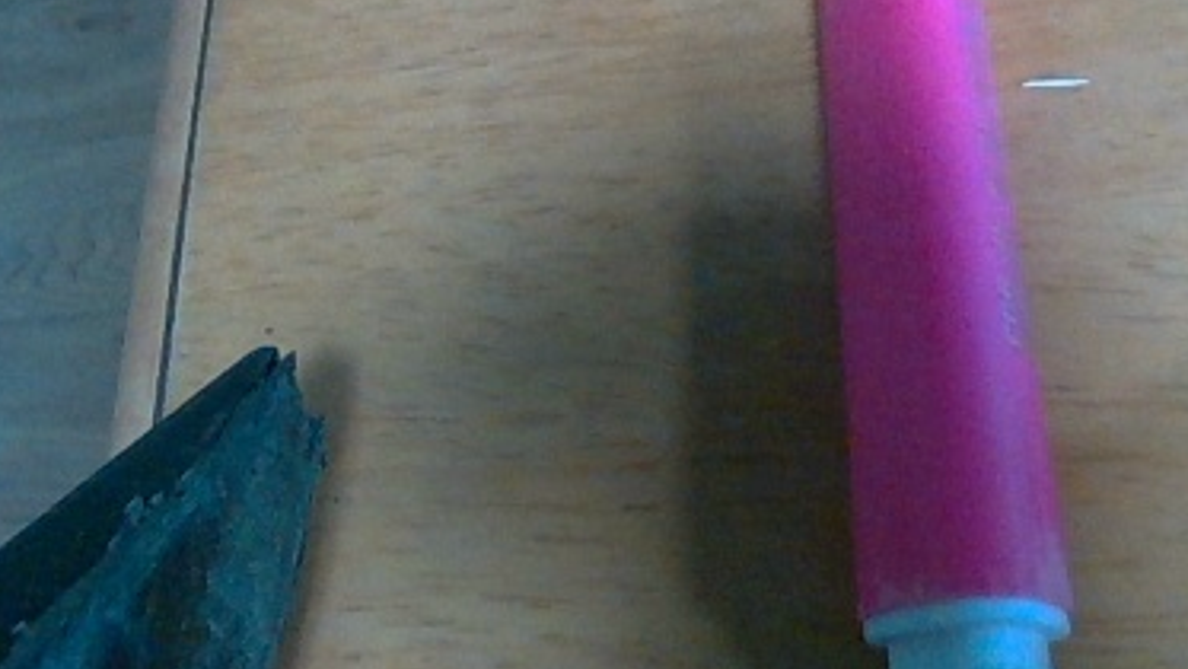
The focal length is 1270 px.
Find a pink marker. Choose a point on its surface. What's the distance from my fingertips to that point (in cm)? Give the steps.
Where the fingertips would meet: at (818, 383), depth ≈ 10.2 cm
Pink marker: at (957, 498), depth ≈ 8.9 cm
Forward = object depth - fingertip depth = 8.9 - 10.2 = -1.3 cm
Right of the fingertips ≈ 0.9 cm
Down from the fingertips ≈ 0.6 cm
Distance = sqrt(forward^2 + right^2 + down^2) = sqrt((-1.3)^2 + 0.9^2 + 0.6^2) = 1.7 cm
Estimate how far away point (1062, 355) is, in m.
0.11
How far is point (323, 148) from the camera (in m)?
0.12
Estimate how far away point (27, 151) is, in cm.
73.5
